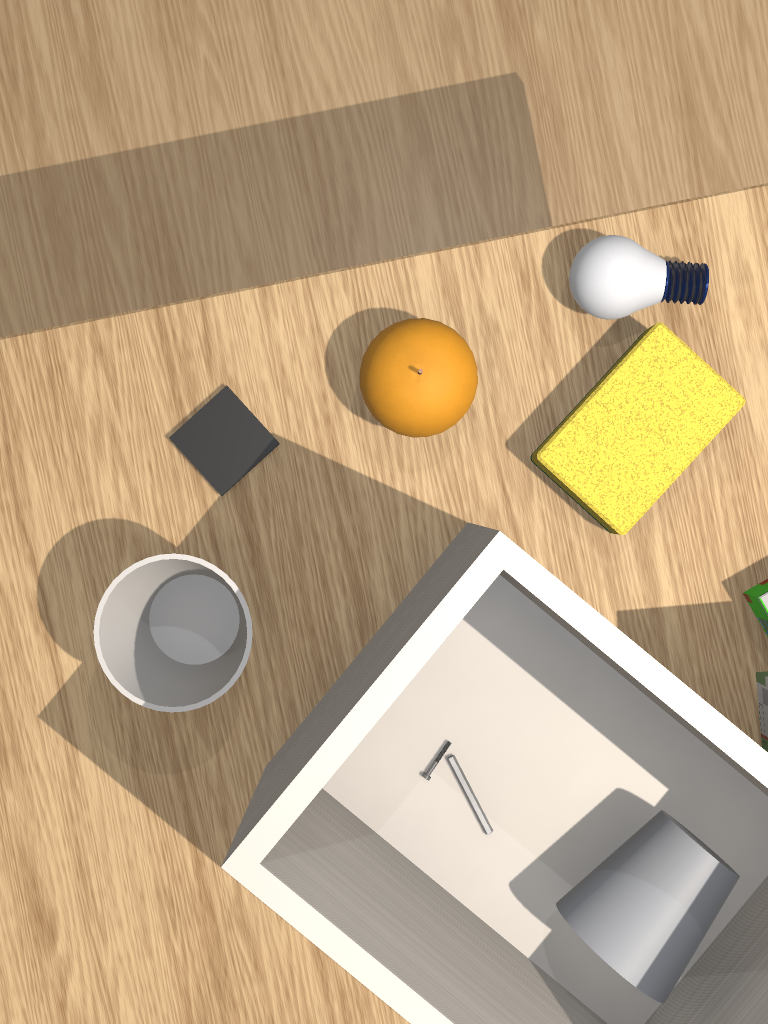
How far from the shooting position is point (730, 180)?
1.687 meters

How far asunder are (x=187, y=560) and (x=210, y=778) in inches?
6.47

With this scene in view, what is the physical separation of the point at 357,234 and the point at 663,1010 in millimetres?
1148

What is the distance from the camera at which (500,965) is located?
2.399 ft

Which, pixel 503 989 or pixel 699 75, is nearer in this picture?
pixel 503 989

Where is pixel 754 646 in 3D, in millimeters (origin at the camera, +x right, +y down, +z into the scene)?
(234, 85, 798)

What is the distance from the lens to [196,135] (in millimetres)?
1687

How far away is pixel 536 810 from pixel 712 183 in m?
1.143

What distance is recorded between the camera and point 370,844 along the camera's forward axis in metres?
0.759

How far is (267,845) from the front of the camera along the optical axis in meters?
0.578

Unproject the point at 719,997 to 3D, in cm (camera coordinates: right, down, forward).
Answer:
(19.6, 28.4, 74.0)

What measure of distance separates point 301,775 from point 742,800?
347 mm

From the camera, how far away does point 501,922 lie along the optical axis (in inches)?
31.35

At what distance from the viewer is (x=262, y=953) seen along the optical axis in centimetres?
80.0

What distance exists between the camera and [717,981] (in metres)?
0.755

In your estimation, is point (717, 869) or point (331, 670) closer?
point (717, 869)

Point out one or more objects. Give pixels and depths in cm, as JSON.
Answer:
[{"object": "cup", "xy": [173, 633], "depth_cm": 79.4}]

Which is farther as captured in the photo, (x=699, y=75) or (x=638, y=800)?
(x=699, y=75)
